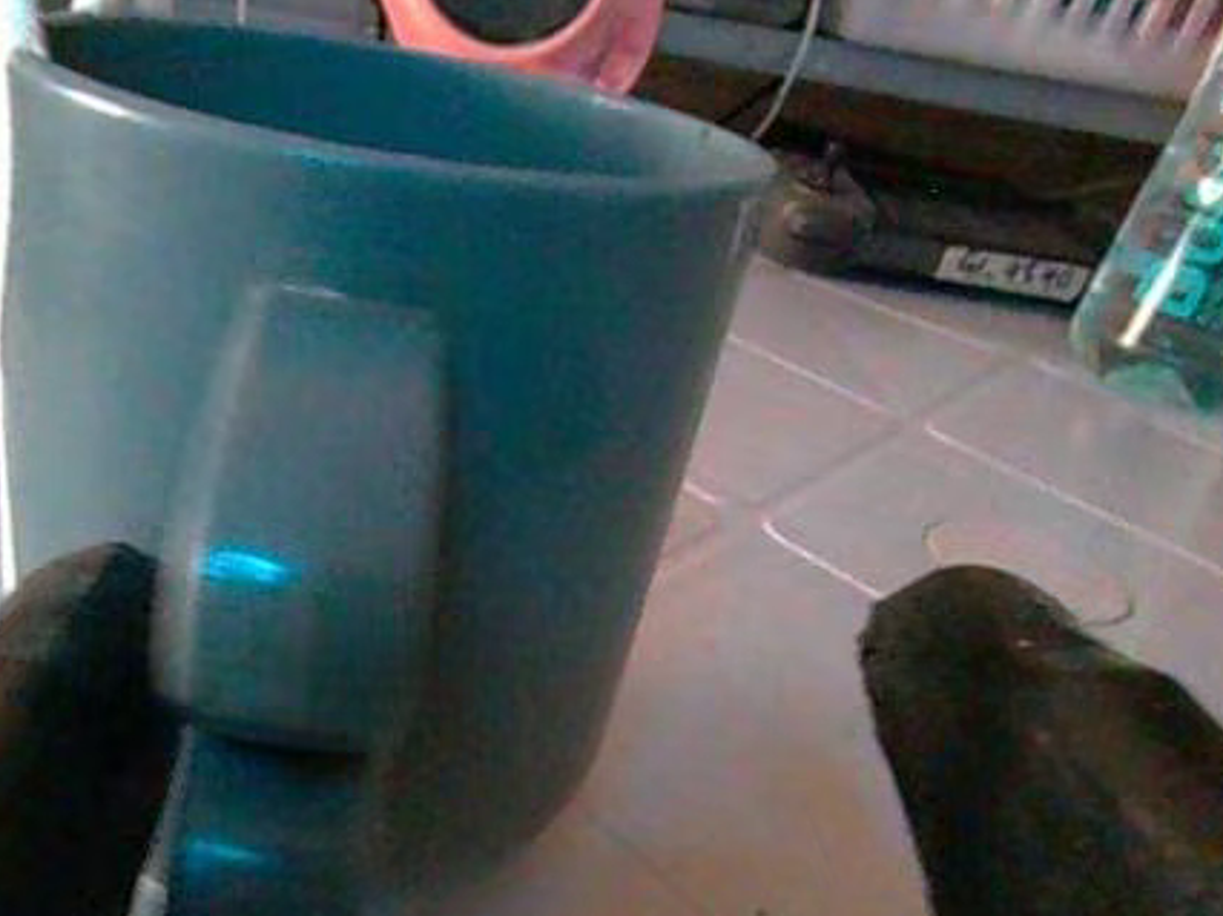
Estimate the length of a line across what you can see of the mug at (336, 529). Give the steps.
Actual size ~ 6.5 cm
Edge pixels: (1, 449), (641, 602)
Size in pixels = sqrt((641 - 1)**2 + (602 - 449)**2) = 658 px
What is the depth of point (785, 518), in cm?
24.8
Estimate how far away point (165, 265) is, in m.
0.089
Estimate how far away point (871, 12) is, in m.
0.484
